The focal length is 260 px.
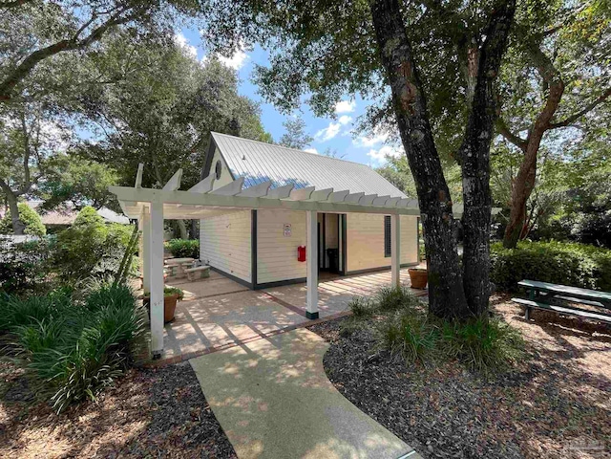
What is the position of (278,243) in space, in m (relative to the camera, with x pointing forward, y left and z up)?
(8.34, 0.86, -0.44)

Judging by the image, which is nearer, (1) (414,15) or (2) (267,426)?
(2) (267,426)

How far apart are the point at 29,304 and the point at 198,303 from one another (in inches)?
116

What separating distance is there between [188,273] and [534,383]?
942cm

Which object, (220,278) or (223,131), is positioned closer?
(220,278)

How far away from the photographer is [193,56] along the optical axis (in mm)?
16062

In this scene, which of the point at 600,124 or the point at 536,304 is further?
the point at 600,124

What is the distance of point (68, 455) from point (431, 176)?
4935mm

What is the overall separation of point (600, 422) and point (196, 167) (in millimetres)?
21135

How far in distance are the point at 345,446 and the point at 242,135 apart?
1832 centimetres

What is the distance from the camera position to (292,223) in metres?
8.66

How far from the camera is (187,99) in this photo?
53.8 ft

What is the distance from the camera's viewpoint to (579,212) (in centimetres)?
1617

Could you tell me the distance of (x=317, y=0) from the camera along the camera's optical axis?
4930 mm

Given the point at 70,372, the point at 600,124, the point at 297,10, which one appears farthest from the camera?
the point at 600,124

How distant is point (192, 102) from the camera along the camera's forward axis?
16641 mm

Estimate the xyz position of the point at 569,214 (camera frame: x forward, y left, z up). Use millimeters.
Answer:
(16250, -16339, 916)

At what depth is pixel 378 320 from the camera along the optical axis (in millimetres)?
4801

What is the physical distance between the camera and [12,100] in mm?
6500

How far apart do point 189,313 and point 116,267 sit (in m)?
3.80

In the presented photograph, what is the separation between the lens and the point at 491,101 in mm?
3893

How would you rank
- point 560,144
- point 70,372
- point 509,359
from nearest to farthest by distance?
point 70,372 < point 509,359 < point 560,144

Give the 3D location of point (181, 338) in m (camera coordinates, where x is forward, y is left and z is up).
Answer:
(4.50, 2.12, -1.87)
